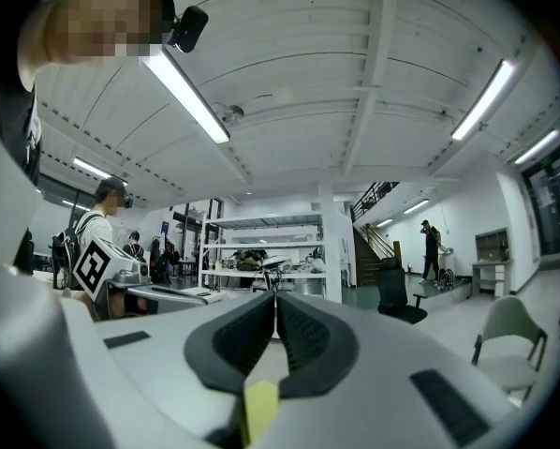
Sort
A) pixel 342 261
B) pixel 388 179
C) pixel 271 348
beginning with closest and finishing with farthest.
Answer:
pixel 271 348 → pixel 388 179 → pixel 342 261

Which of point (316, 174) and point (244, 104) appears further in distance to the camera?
point (316, 174)

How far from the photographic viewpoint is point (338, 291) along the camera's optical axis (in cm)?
196.8

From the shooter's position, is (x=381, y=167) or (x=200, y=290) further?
(x=381, y=167)

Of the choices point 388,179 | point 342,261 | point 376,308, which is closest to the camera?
point 376,308

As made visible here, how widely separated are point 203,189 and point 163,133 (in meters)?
1.64

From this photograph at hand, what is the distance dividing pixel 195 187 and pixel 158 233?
2422 millimetres

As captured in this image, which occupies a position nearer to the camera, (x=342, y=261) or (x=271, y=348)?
(x=271, y=348)

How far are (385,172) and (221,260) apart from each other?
3.48 m

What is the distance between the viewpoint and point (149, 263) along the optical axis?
3040 mm

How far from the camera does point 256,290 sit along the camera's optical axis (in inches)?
77.16

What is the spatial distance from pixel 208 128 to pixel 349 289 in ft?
14.52

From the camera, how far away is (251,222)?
7.545 feet

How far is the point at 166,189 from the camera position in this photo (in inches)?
105.31

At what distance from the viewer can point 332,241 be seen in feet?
7.07

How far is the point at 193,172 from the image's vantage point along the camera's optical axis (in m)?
2.41

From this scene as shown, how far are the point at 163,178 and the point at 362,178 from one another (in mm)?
4050

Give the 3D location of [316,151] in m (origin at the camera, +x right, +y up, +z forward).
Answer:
(0.596, 1.174, 2.081)

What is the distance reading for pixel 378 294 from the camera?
8.512 ft

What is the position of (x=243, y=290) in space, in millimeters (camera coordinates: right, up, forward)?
(-631, -1128, 2250)

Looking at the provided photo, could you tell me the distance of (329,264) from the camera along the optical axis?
2.10 m

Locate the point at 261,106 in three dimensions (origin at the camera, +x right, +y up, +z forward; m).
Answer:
(-0.201, 1.339, 1.316)

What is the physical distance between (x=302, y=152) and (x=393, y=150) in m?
1.59
